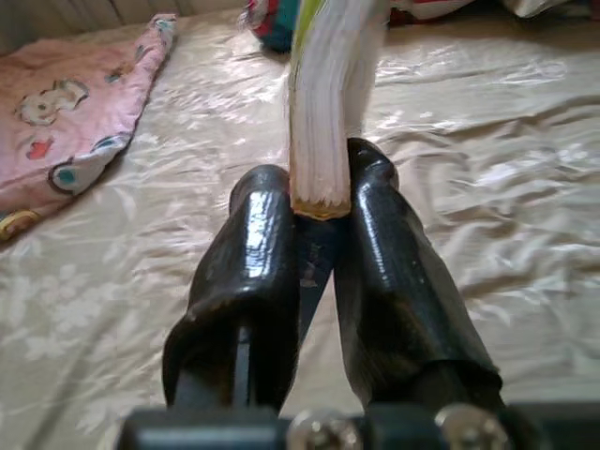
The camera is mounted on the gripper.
State how much farther from the camera the point at (92, 399) is than the point at (385, 185). Use cm.
35.8
From the camera's point of view, is the book at (330, 102) or the point at (218, 185) farther away?
point at (218, 185)
depth of the point at (423, 18)
Use cm.
93.8
Please report the distance between the lens and the point at (422, 130). Use cm.
67.7
How much distance separates the camera from the point at (22, 55) (cm)?
111.5
